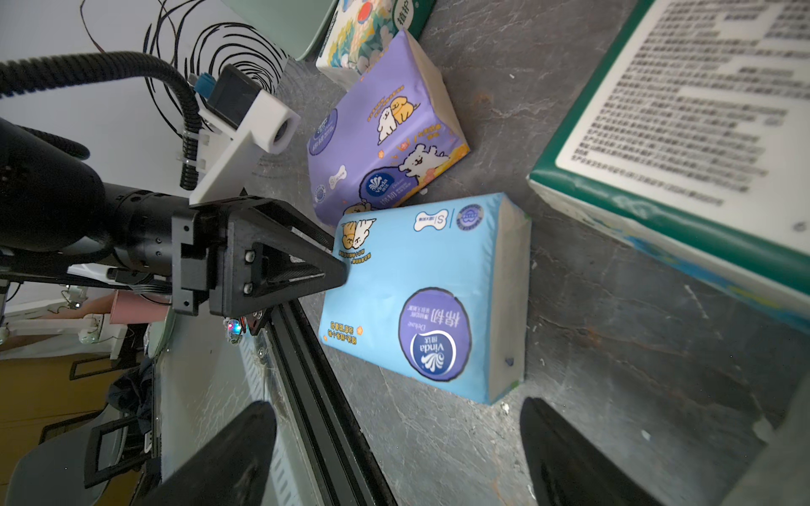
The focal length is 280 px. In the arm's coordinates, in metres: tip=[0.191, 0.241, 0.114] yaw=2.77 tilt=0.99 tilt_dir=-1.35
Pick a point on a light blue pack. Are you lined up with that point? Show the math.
Light blue pack: at (425, 311)
Where the gripper would land if lowered vertically: (469, 395)
Offset right in the image ≈ -0.020 m
Offset up in the image ≈ 0.036 m
Image right, in the arm's axes = (cos(yaw), sin(yaw)) = (cos(2.77), sin(2.77)) = (-0.932, 0.363)
Image up, in the arm's axes = (-sin(yaw), cos(yaw)) = (-0.363, -0.932)
Move = offset right * image right + offset up * image up = -0.020 * (-0.932, 0.363) + 0.036 * (-0.363, -0.932) = (0.006, -0.041) m
Goal = tip + move = (0.191, 0.241) + (0.006, -0.041) = (0.197, 0.200) m
Length of the move = sqrt(0.006^2 + (-0.041)^2) = 0.041 m
Lined up (within 0.02 m)? 0.041 >= 0.02, so no
